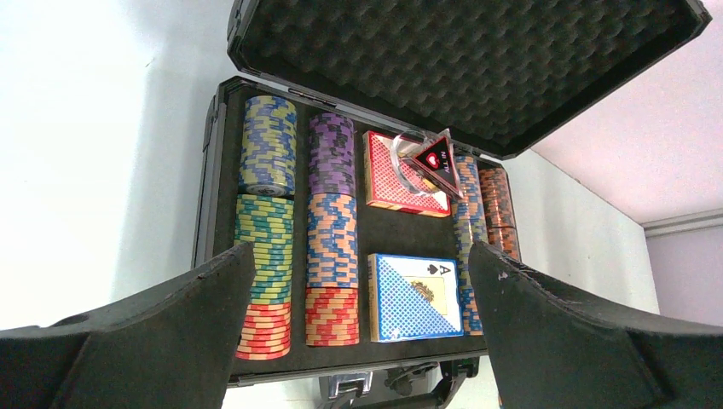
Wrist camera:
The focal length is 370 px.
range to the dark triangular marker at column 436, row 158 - 0.333 meters
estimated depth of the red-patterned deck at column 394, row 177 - 0.317 meters
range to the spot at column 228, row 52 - 0.249 meters
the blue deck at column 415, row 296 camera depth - 0.294 meters
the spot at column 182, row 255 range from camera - 0.260 meters
